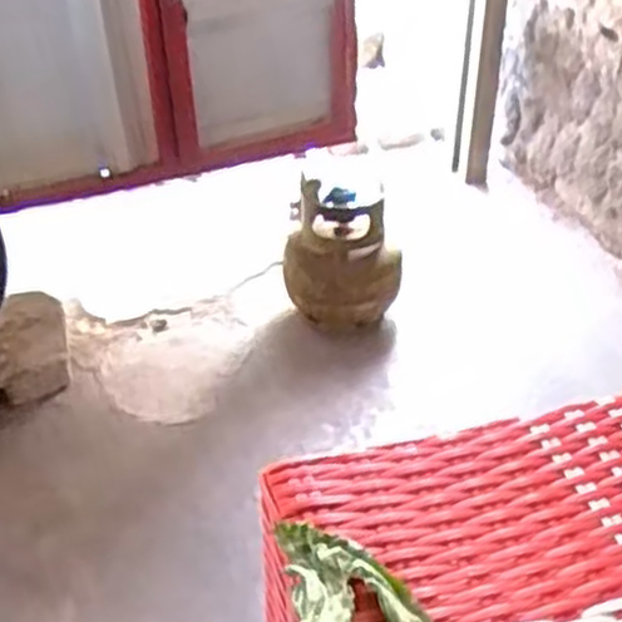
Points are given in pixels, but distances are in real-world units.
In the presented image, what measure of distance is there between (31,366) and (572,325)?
1.230m

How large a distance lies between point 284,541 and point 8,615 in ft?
3.439

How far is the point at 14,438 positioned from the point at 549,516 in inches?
52.58

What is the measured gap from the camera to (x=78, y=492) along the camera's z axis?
5.201ft

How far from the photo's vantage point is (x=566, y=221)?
233.8 centimetres

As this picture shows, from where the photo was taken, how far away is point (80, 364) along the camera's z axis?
1.788 meters

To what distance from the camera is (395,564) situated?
45.5 cm

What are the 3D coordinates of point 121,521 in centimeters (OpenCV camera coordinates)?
(-31.6, 35.3, 153.4)

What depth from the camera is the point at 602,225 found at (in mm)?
2253

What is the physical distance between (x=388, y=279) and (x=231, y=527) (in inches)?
25.46

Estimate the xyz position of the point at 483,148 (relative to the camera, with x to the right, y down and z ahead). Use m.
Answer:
(0.471, -0.439, 2.508)

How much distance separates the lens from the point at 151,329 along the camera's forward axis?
6.236ft

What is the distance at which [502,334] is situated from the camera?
220.5cm

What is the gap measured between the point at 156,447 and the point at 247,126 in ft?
2.114

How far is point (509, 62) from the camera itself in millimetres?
2556

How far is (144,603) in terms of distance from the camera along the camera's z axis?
136.9 centimetres

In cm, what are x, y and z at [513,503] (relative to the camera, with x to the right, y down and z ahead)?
(11.1, 10.5, 49.1)

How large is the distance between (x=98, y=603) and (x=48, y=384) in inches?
18.27
